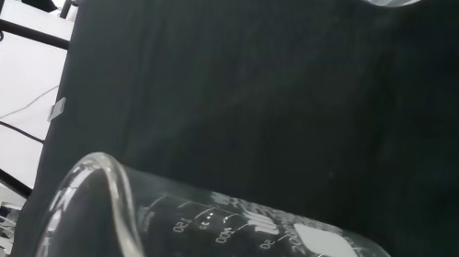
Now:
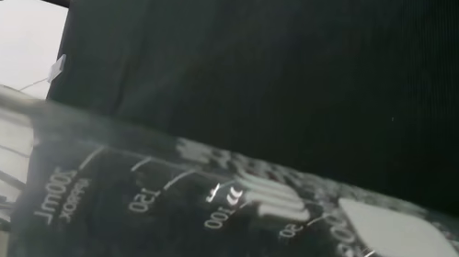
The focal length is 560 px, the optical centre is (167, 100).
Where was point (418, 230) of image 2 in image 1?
[336, 241]
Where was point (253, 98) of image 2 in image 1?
[238, 151]
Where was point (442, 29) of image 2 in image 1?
[360, 118]
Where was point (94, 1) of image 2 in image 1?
[93, 52]
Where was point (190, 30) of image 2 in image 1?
[186, 92]
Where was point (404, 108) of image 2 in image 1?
[337, 166]
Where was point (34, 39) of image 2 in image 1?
[12, 69]
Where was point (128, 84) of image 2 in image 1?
[131, 131]
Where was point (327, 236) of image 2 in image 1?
[287, 242]
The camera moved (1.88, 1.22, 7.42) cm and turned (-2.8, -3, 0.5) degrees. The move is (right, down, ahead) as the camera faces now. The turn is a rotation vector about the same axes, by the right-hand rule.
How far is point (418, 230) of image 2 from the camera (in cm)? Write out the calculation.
In image 1: (336, 241)
Lens distortion: small
Corrected for the turn = (336, 241) rotated by (2.8, 3, -0.5) degrees = (368, 213)
Parallax in x = 368 - 418 = -50 px
Pixels from centre = 368 - 167 = 201 px
Depth = (focal length × move right - pixels from centre × move ahead) / parallax = (560 × 1.88 - 201 × 7.42) / (-50) = (1052.8 - 1491.42) / (-50) = -438.62 / (-50) = 8.8 cm
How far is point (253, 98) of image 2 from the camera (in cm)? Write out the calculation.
In image 1: (238, 151)
Lens distortion: small
Corrected for the turn = (238, 151) rotated by (2.8, 3, -0.5) degrees = (268, 123)
Parallax in y = 123 - 98 = 25 px
Pixels from centre = 123 - 100 = 23 px
Depth = (focal length × move down - pixels from centre × move ahead) / parallax = (560 × 1.22 - 23 × 7.42) / 25 = (683.2 - 170.66) / 25 = 512.54 / 25 = 20.5 cm
